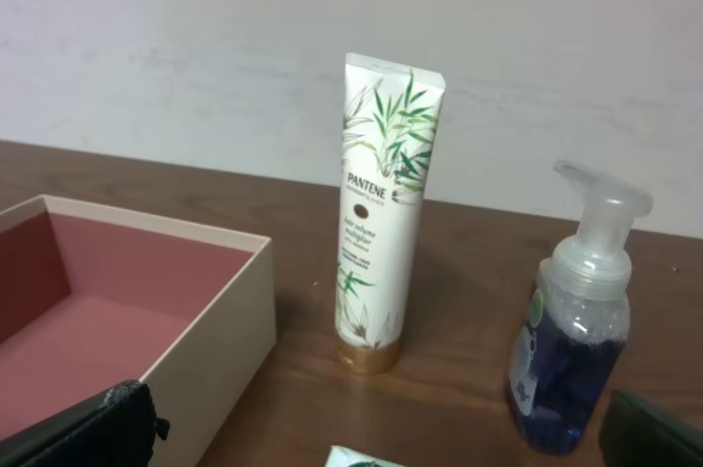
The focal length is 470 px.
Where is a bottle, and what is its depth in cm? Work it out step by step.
Location: (571, 337)
Endpoints: (532, 301), (628, 323)
Size in the image = √((628 − 532)² + (323 − 301)²) = 98 px
Physical size ≈ 5.4 cm
Depth = focal length × physical size / size in the image = 470 × 5.4 / 98 = 25.9 cm
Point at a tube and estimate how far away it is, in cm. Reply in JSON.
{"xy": [393, 92], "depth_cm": 24.9}
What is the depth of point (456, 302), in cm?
42.4
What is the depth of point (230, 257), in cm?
32.4
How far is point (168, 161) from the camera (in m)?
0.663
